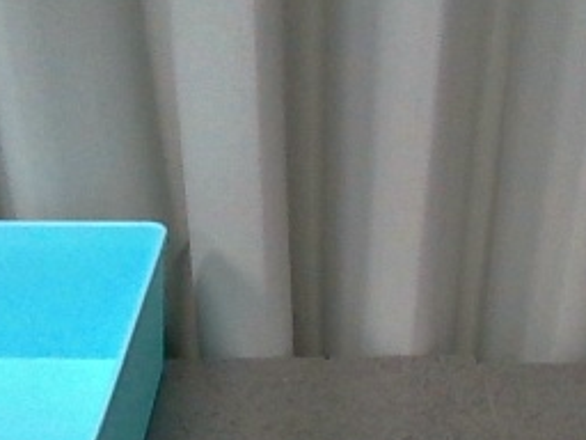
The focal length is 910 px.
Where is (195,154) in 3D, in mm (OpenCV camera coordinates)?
(-61, -40, 585)

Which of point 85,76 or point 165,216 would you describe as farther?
point 165,216

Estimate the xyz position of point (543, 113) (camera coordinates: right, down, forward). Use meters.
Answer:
(0.162, -0.068, 0.600)

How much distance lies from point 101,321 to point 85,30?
0.186 metres

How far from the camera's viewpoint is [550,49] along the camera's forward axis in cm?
58.4

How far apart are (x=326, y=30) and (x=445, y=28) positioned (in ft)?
0.254

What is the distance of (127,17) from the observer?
0.580 metres

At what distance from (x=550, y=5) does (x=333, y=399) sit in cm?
28.0

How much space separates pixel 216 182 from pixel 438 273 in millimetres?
165

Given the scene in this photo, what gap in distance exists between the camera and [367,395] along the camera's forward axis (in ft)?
1.926

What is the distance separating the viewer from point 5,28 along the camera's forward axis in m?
0.554

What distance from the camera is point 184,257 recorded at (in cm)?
63.2

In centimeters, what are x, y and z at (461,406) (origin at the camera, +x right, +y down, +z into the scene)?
(10.8, 12.0, 57.6)

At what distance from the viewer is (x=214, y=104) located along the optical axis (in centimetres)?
56.6

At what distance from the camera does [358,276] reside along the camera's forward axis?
25.18 inches

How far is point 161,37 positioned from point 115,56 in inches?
1.21

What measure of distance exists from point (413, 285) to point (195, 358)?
15.8cm

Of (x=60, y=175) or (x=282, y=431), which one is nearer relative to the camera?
(x=282, y=431)

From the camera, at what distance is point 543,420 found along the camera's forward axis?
0.563m

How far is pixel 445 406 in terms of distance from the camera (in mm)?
576
